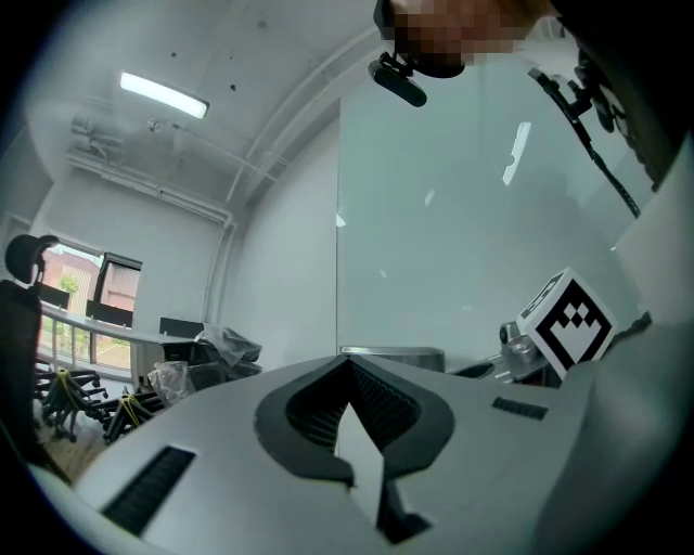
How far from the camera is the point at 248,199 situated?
2.922 metres

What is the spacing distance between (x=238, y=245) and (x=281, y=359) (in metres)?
2.599

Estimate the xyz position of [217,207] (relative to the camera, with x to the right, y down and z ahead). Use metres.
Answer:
(-2.195, -1.187, 2.235)

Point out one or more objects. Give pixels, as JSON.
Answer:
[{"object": "door", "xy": [465, 239]}]

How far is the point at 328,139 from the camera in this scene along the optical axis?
1537 mm

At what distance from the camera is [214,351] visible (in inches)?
33.58

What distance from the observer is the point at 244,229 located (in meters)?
2.914

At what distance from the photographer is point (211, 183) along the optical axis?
2.291 meters

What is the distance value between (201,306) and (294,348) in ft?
7.473

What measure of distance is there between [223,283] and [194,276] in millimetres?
511

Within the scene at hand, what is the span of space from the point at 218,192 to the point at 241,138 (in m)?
1.131

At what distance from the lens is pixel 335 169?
4.043 ft

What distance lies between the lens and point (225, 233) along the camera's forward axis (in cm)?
259.6

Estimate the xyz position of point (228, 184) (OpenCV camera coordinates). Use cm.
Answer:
(-228.7, -179.0, 251.0)

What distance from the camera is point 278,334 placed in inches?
48.26
